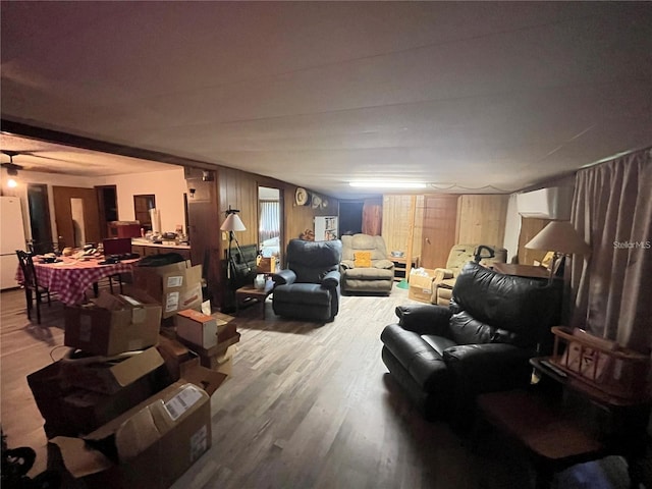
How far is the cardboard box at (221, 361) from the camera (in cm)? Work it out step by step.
Endpoints: (234, 344), (227, 375)
True size ~ 27.9 cm
Size in the image = sqrt((234 - 227)**2 + (375 - 344)**2) = 32 px
Focal length ~ 270 px
Distance = focal length * true size / size in the image = 270 * 27.9 / 32 = 235.4 cm
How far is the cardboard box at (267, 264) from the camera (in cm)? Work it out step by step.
Endpoints: (256, 264), (276, 264)
True size ~ 31.1 cm
Size in the image = 276 - 256 = 20 px
Distance = focal length * true size / size in the image = 270 * 31.1 / 20 = 419.9 cm
